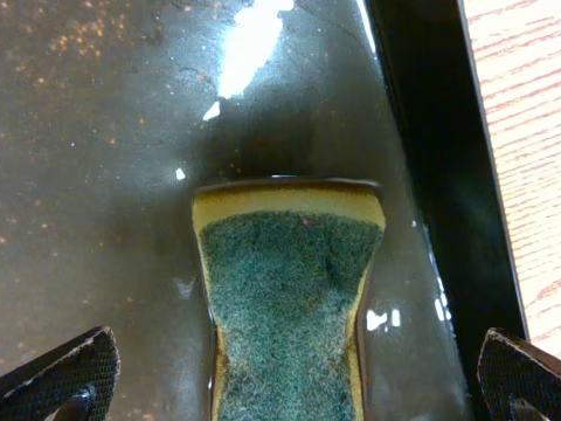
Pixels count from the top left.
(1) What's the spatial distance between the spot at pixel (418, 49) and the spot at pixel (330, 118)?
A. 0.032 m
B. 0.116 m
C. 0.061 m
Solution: A
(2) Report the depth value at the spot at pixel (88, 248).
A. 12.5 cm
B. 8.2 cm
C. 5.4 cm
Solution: A
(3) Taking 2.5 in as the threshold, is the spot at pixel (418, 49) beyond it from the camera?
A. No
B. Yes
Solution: B
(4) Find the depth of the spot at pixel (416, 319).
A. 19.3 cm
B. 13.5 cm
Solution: B
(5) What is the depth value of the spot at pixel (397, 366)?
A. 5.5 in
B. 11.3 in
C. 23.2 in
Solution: A
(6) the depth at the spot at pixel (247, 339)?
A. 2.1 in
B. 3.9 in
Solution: B
